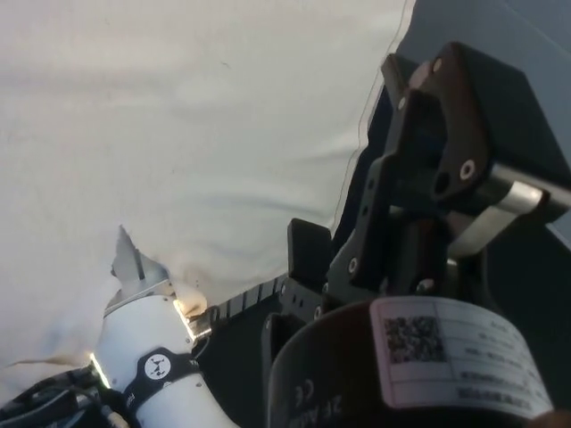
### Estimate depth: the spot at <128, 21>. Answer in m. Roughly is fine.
0.49 meters.

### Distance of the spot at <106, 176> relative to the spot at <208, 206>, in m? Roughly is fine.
0.19 meters.

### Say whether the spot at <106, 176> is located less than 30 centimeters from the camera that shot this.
No.

